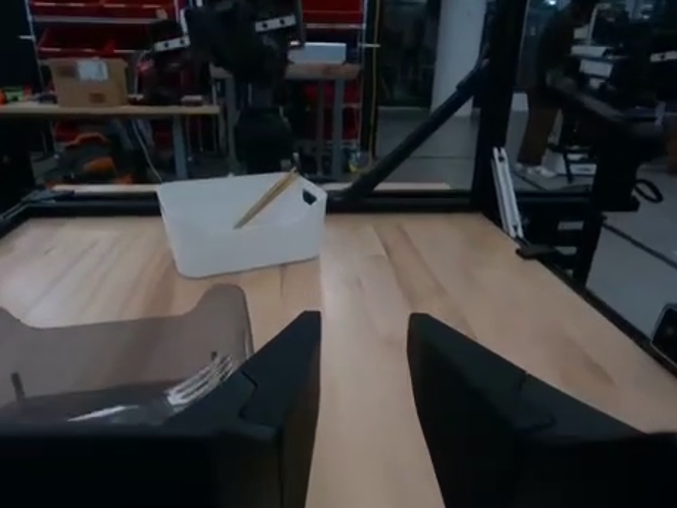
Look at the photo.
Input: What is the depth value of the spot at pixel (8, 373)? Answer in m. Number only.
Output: 0.336
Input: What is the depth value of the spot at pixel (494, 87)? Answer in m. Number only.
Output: 0.728
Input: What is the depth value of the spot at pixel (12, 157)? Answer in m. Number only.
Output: 2.774
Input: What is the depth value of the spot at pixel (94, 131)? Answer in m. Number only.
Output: 2.976
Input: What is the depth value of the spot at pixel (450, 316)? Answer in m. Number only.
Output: 0.485
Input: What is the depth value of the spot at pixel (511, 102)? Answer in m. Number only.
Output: 0.738
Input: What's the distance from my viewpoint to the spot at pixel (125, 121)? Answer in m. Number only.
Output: 3.072
